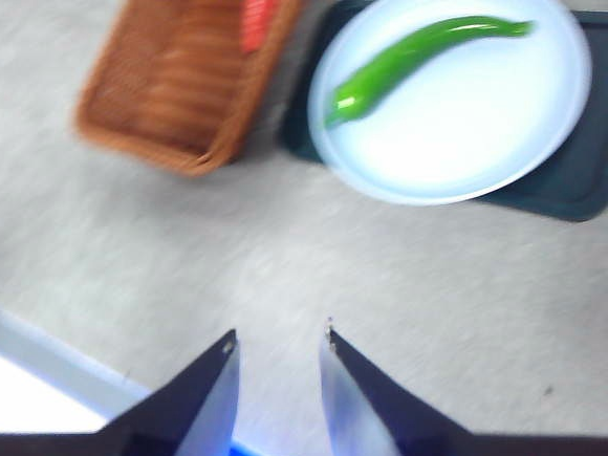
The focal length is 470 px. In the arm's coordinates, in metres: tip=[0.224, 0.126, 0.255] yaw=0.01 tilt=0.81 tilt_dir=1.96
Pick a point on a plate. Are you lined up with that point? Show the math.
Plate: pixel (493, 126)
Going straight down, the gripper lands at: (398, 397)
Offset right in the picture ≈ 0.090 m
Offset up in the picture ≈ 0.196 m
Picture right, in the arm's axes = (cos(yaw), sin(yaw)) = (cos(0.01), sin(0.01)) = (1.000, 0.010)
Picture up, in the arm's axes = (-sin(yaw), cos(yaw)) = (-0.010, 1.000)
Move = offset right * picture right + offset up * picture up = 0.090 * (1.000, 0.010) + 0.196 * (-0.010, 1.000) = (0.088, 0.197) m
New position = tip + move = (0.224, 0.126) + (0.088, 0.197) = (0.312, 0.323) m
Length of the move = sqrt(0.088^2 + 0.197^2) = 0.216 m
Lined up (within 0.02 m)? 0.216 >= 0.02, so no
